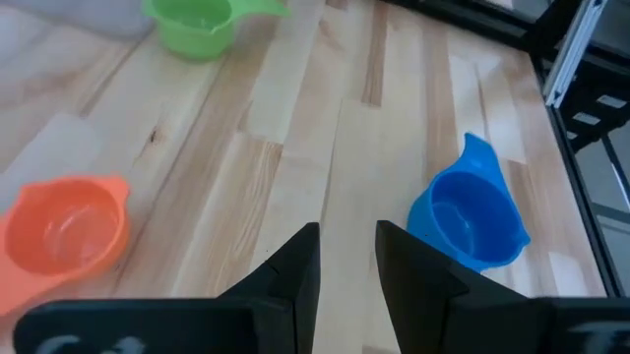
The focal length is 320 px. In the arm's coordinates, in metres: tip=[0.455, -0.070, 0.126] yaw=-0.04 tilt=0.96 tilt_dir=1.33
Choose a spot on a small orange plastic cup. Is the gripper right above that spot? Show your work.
Small orange plastic cup: pixel (64, 224)
Going straight down, the gripper lands at: (281, 310)
Offset right in the image ≈ -0.143 m
Offset up in the image ≈ 0.041 m
Image right, in the arm's axes = (cos(yaw), sin(yaw)) = (cos(-0.04), sin(-0.04)) = (0.999, -0.040)
Image up, in the arm's axes = (-sin(yaw), cos(yaw)) = (0.040, 0.999)
Move = offset right × image right + offset up × image up = -0.143 × (0.999, -0.040) + 0.041 × (0.040, 0.999) = (-0.141, 0.047) m
New position = tip + move = (0.455, -0.070) + (-0.141, 0.047) = (0.314, -0.023) m
Length of the move = √((-0.141)² + 0.047²) = 0.149 m
Lined up (within 0.02 m)? 0.149 ≥ 0.02, so no
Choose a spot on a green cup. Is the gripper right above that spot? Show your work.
Green cup: pixel (191, 32)
Going straight down, the gripper lands at: (281, 310)
Offset right in the image ≈ -0.102 m
Offset up in the image ≈ 0.215 m
Image right, in the arm's axes = (cos(yaw), sin(yaw)) = (cos(-0.04), sin(-0.04)) = (0.999, -0.040)
Image up, in the arm's axes = (-sin(yaw), cos(yaw)) = (0.040, 0.999)
Move = offset right × image right + offset up × image up = -0.102 × (0.999, -0.040) + 0.215 × (0.040, 0.999) = (-0.093, 0.219) m
New position = tip + move = (0.455, -0.070) + (-0.093, 0.219) = (0.362, 0.149) m
Length of the move = √((-0.093)² + 0.219²) = 0.238 m
Lined up (within 0.02 m)? 0.238 ≥ 0.02, so no
